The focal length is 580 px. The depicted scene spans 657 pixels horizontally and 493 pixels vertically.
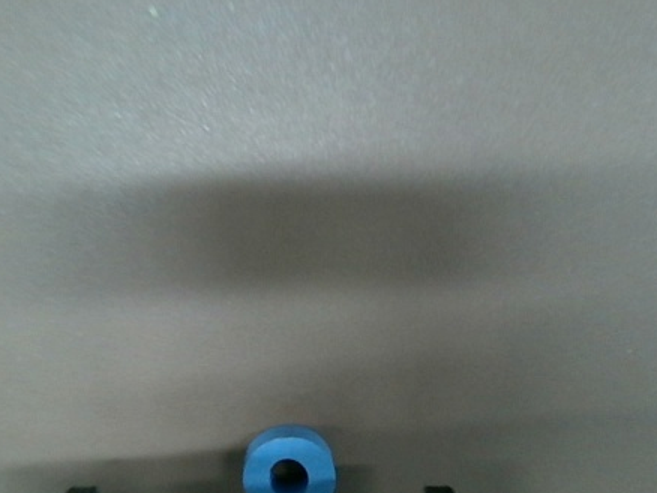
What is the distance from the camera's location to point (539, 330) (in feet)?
0.53

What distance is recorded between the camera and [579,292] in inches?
6.32

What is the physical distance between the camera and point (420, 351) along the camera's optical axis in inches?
6.28

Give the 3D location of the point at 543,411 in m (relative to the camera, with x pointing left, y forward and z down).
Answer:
(-0.061, 0.164, 0.047)

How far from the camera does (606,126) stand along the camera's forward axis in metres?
0.15

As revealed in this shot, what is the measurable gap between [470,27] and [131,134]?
0.09 metres

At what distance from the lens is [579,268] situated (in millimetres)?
160

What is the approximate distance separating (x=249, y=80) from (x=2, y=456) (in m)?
0.12

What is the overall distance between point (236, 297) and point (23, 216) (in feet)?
0.19

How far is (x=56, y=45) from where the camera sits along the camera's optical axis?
0.469 feet

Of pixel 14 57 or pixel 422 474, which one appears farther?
pixel 422 474

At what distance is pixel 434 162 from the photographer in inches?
6.03

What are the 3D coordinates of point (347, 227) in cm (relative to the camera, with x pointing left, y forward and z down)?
(-0.5, 15.4, -0.5)

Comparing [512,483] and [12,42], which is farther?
[512,483]

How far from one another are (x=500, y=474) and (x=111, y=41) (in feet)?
0.52

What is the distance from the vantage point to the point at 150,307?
15.3 cm

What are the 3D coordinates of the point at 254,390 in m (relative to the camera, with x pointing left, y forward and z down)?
(0.021, 0.158, 0.040)

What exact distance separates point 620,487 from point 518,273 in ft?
0.24

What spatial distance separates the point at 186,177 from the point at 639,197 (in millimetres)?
119

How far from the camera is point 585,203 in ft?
0.52

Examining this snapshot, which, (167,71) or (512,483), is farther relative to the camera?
(512,483)
